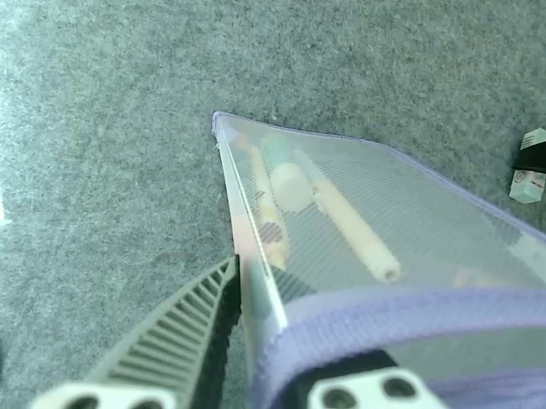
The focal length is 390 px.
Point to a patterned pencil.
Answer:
[269, 213]

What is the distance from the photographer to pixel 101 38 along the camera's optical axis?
0.233 m

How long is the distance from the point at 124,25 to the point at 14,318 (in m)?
0.192

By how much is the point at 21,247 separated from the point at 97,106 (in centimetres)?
9.7

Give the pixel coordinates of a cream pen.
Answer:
(355, 226)

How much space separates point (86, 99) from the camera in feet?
0.772

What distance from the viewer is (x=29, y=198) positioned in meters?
0.235

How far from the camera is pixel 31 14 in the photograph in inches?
8.81

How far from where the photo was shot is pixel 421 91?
0.282m

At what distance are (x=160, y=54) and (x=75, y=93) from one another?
0.184 feet

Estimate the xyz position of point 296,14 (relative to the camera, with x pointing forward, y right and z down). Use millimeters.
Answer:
(256, 20, -122)

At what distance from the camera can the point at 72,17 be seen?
22.8 cm

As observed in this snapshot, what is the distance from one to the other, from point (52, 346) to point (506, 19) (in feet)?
1.263

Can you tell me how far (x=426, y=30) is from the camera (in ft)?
0.901

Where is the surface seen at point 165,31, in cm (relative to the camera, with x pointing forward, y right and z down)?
(24.0, -6.1, -10.4)

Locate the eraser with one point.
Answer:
(529, 175)

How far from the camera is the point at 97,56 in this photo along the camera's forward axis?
0.234m

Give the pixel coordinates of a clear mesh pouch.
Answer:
(384, 231)
